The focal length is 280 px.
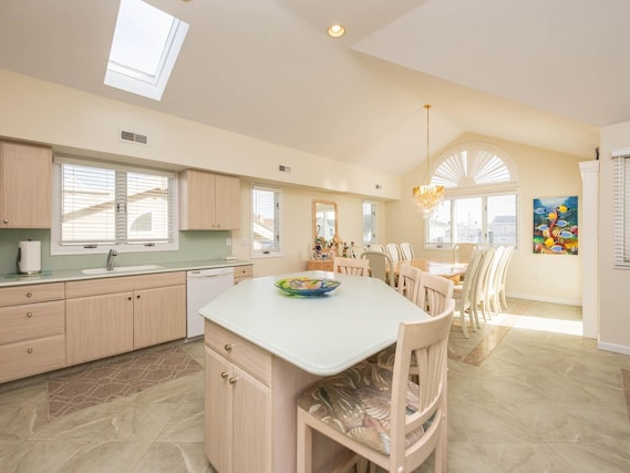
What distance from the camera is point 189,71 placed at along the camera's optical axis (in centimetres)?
285

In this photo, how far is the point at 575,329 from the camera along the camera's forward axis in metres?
3.80

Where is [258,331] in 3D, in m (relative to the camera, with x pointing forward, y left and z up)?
(1.11, 0.23, -0.38)

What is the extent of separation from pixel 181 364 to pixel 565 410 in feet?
10.6

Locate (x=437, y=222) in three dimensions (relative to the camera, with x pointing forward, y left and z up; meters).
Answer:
(6.61, -2.85, 0.34)

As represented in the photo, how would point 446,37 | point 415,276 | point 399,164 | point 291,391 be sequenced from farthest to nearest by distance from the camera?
point 399,164 > point 446,37 > point 415,276 > point 291,391

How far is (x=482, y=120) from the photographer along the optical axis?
15.3 ft

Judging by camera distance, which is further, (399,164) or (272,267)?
(399,164)

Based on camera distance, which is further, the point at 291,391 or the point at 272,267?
the point at 272,267

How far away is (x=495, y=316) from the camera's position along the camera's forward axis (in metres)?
4.44

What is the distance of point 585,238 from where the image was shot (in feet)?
11.6

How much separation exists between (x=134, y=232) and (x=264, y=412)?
3164 millimetres

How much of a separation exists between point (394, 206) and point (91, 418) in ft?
22.2

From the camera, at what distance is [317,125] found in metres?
4.23

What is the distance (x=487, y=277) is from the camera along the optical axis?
4235 millimetres

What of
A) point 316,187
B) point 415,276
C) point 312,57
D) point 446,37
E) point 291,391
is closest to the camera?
point 291,391

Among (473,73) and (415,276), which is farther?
(473,73)

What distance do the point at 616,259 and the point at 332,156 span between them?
3961mm

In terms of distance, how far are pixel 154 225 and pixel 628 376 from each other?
5.17 metres

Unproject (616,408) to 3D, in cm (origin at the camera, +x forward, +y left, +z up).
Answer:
(214, -222, -127)

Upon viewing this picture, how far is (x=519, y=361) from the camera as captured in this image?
114 inches

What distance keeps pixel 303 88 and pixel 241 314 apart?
3086mm

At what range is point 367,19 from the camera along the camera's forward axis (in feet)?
8.47
